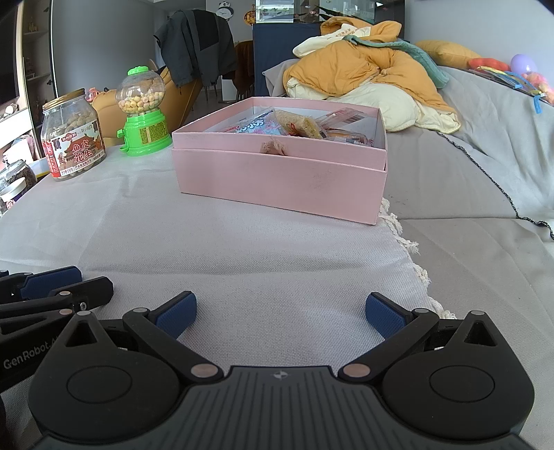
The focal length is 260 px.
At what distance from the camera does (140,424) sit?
0.034m

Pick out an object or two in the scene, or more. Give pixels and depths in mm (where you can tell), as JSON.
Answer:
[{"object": "clear jar", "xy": [71, 142]}, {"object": "green candy dispenser", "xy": [144, 114], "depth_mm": 347}, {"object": "pink box", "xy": [277, 180], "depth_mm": 215}, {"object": "cloth-covered table", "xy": [242, 249], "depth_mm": 191}]

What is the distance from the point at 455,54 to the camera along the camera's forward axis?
675 millimetres

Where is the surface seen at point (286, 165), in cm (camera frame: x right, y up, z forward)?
(0.4, 5.5, 20.4)

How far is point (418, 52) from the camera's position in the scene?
0.767 m

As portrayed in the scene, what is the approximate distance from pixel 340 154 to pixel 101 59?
398.9cm

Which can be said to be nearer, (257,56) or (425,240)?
(425,240)

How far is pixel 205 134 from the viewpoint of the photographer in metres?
0.212

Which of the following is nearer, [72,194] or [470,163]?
[72,194]

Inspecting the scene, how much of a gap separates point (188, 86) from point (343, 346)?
1.598m

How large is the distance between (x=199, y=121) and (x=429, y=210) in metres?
0.403

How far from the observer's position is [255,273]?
173mm

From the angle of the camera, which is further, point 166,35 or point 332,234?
point 166,35

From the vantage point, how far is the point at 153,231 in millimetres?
208

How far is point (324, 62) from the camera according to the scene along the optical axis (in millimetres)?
834

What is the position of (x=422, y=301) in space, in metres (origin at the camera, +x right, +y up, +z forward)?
(0.094, -0.045, 0.149)

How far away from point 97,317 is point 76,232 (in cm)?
13.3

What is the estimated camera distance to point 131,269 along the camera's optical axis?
17.1 centimetres
